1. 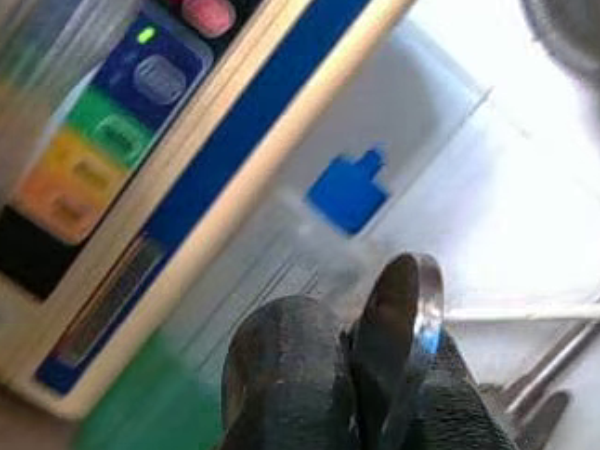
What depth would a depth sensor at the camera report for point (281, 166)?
322 mm.

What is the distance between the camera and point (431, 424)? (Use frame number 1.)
67 mm.

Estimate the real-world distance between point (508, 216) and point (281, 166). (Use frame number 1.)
259 mm.

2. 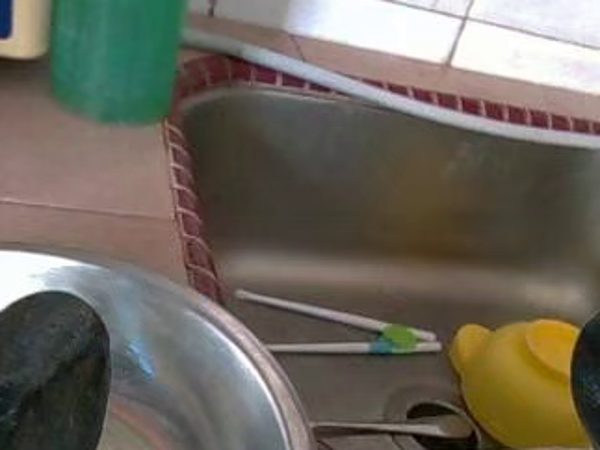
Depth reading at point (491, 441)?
484 mm.

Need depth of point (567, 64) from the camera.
626 mm.

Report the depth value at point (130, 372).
187 mm.

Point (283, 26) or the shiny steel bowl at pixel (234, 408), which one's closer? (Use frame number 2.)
The shiny steel bowl at pixel (234, 408).

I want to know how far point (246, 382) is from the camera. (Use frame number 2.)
167 mm.

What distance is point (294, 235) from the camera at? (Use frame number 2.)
548 mm.

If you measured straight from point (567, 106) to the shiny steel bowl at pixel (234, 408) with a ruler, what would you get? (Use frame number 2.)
503 mm.

